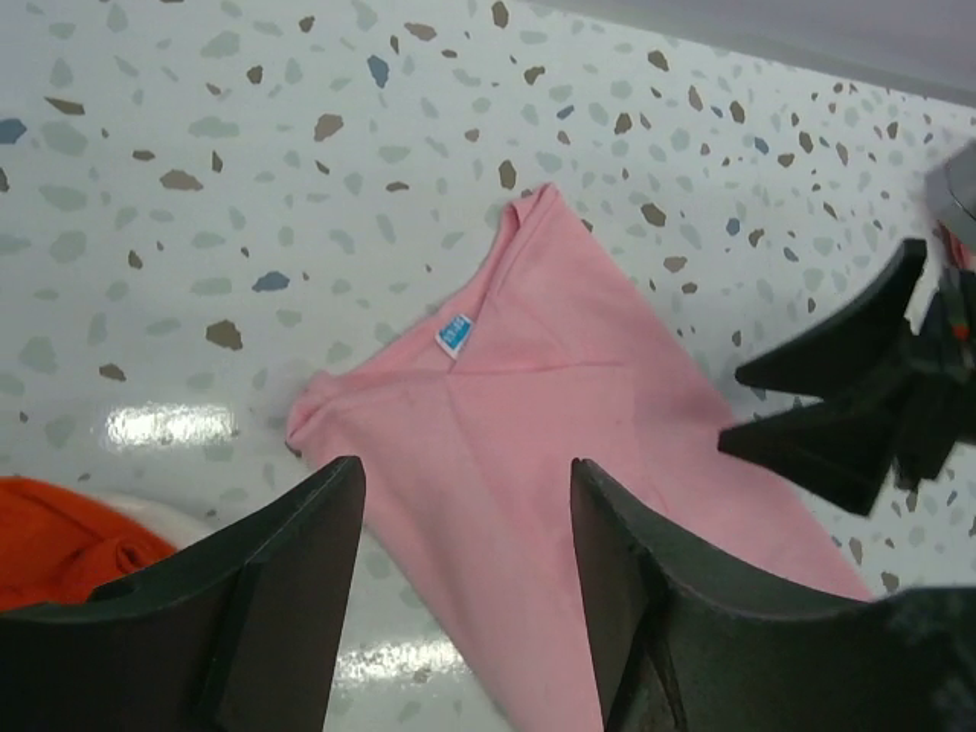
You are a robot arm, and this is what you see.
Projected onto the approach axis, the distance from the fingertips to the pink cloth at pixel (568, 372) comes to 17.3cm.
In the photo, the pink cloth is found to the right of the gripper.
